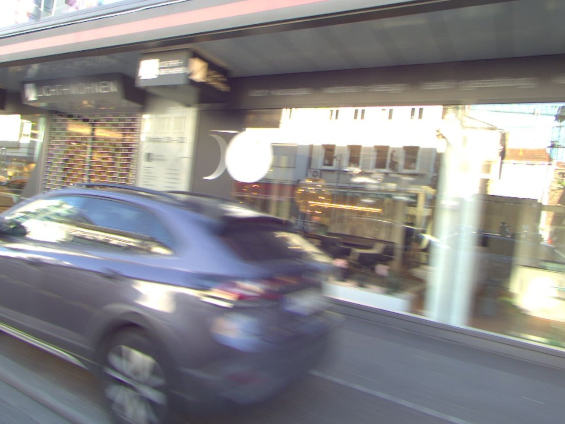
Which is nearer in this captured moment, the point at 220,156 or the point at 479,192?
the point at 479,192

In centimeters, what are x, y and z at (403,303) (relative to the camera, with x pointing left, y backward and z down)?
(-175, -619, 127)

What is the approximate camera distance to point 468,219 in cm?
557

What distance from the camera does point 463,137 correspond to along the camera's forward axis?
5635 millimetres

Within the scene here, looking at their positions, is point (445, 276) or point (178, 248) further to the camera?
point (445, 276)

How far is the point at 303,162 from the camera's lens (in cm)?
1278

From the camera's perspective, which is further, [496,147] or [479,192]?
[496,147]

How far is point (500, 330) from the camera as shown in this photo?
612 cm

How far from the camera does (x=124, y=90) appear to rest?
7807 mm

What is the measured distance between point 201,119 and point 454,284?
4860mm

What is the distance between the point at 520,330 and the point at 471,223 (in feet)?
4.70

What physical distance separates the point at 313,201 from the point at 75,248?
8.60m

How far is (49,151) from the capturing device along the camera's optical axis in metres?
9.88

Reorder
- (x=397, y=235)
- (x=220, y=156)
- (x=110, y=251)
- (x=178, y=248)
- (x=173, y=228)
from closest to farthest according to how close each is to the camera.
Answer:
(x=178, y=248), (x=173, y=228), (x=110, y=251), (x=220, y=156), (x=397, y=235)

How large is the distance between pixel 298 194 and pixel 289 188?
1.35 metres

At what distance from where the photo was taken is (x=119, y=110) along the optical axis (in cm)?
891

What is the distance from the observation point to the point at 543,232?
376 inches

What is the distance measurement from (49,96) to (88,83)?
4.83ft

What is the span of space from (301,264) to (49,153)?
364 inches

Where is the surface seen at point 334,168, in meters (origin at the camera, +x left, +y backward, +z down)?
(-1.79, -14.77, -1.46)

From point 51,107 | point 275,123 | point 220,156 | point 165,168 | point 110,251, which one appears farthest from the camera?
point 51,107

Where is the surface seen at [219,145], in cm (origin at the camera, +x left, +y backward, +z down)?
(113, -737, -113)

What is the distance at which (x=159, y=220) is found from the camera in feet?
9.38
